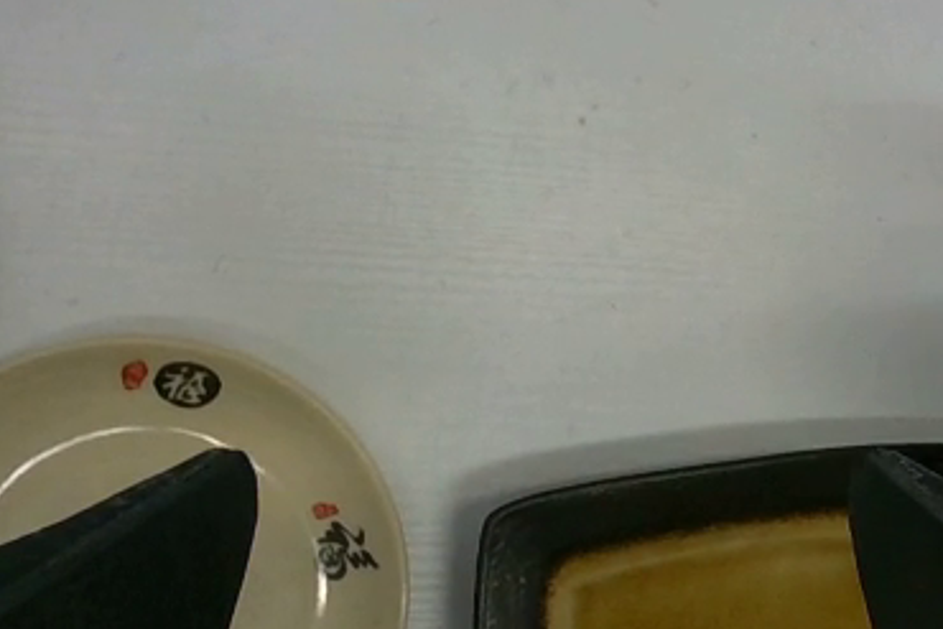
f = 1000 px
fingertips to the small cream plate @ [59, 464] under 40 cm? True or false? true
